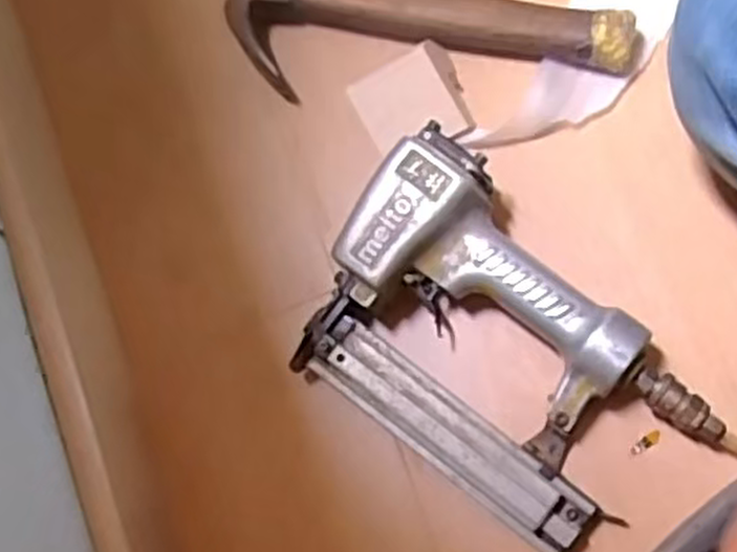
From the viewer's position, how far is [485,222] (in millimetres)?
528

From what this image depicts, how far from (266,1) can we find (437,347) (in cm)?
27.9

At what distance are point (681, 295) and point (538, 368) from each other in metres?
0.110

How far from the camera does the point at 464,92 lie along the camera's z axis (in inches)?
23.87

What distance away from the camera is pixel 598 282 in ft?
1.808

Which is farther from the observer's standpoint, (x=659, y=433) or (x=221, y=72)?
(x=221, y=72)

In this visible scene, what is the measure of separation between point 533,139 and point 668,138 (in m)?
0.095

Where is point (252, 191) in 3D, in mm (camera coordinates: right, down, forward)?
(-78, -58, 620)

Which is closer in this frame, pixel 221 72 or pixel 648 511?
pixel 648 511

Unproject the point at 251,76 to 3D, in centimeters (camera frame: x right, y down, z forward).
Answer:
(-8.1, -14.4, 65.5)

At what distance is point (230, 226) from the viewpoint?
1.998 ft

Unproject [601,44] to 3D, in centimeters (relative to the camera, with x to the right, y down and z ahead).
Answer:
(16.1, -15.9, 57.3)

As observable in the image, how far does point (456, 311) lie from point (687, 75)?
207 mm

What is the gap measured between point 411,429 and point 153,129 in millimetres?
300

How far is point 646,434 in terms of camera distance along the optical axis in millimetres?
509

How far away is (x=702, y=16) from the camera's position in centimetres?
43.0

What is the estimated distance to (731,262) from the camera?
21.52 inches

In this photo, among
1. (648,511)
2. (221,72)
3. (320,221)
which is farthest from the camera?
(221,72)

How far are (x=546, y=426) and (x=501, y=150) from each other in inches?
7.72

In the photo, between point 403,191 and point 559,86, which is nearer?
point 403,191

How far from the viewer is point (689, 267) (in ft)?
1.801

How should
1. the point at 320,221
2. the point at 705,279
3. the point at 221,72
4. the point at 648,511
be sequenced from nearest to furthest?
the point at 648,511 < the point at 705,279 < the point at 320,221 < the point at 221,72

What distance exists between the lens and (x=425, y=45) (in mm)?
609
